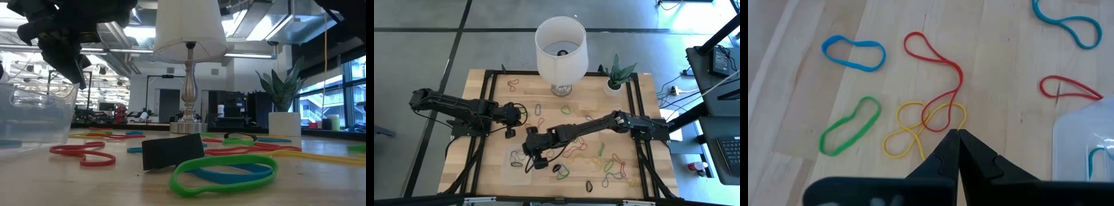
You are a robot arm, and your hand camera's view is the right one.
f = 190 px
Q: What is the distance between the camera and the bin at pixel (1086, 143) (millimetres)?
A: 197 mm
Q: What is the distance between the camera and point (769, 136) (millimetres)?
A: 197 mm
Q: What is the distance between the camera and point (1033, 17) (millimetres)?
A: 231 mm
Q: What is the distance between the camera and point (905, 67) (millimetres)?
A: 215 mm
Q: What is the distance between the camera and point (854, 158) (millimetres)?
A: 193 mm
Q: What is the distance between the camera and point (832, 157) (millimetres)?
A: 193 mm
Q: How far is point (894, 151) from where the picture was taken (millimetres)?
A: 195 mm
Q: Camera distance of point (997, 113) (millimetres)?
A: 204 mm
